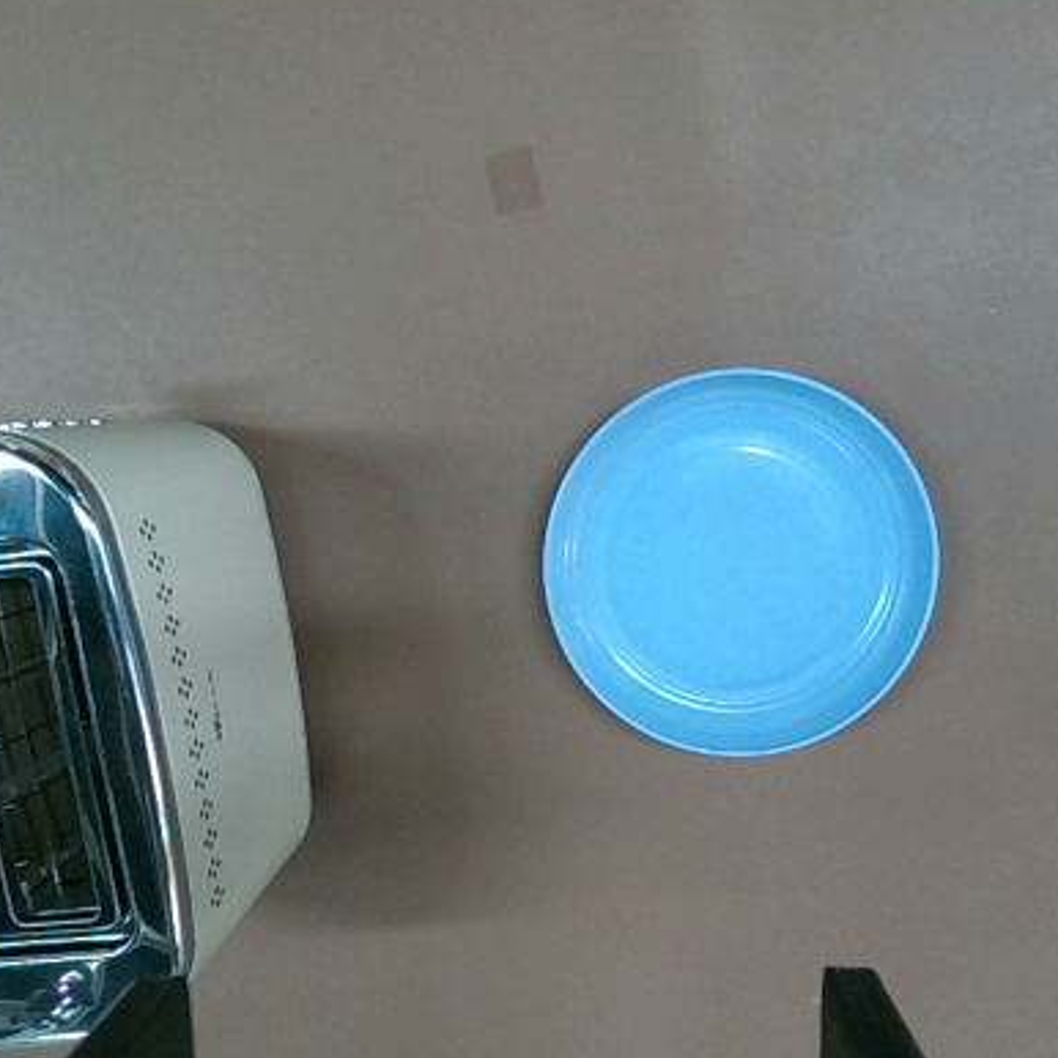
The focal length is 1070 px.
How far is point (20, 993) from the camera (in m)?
0.428
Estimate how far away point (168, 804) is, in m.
0.415
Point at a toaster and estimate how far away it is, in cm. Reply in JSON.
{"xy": [89, 566], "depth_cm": 39.3}
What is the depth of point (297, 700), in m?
0.562
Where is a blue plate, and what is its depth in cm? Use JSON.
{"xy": [741, 552], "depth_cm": 55.2}
